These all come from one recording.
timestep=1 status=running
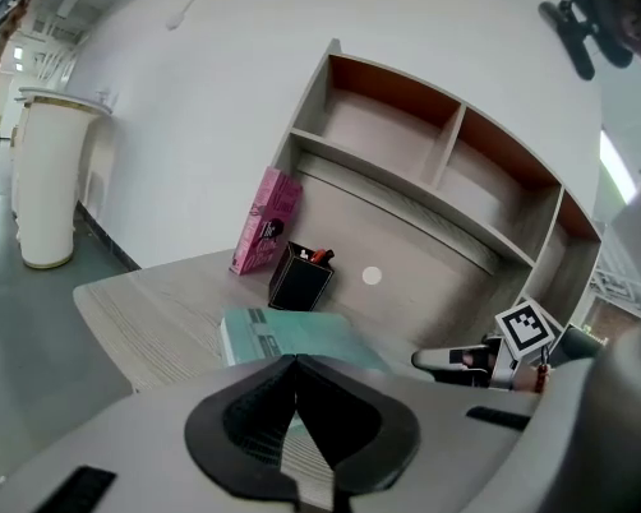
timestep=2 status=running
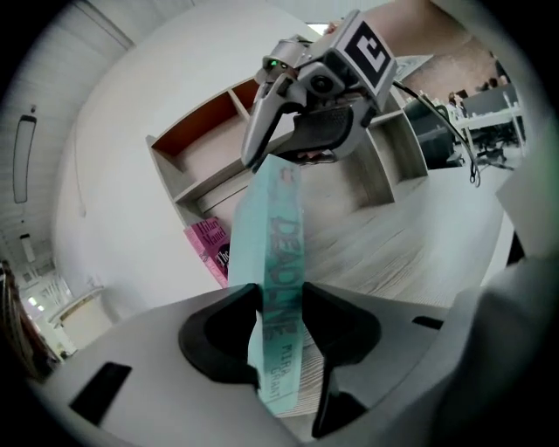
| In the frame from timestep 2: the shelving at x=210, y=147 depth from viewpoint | 414 mm. |
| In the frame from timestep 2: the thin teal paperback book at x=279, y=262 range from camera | 94 mm. |
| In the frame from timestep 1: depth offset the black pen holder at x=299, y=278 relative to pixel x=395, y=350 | -81 mm. |
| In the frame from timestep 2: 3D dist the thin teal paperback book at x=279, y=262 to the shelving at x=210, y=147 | 505 mm. |
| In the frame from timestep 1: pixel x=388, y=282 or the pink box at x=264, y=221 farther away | Pixel x=388, y=282. |
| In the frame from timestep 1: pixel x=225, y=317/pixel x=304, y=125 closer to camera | Pixel x=225, y=317. |
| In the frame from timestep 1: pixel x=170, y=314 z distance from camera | 221 mm. |
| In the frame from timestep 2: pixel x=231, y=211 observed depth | 455 mm. |
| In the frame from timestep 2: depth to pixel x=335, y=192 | 460 mm. |
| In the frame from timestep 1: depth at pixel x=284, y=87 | 468 mm. |
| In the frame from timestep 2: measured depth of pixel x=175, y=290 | 527 mm. |
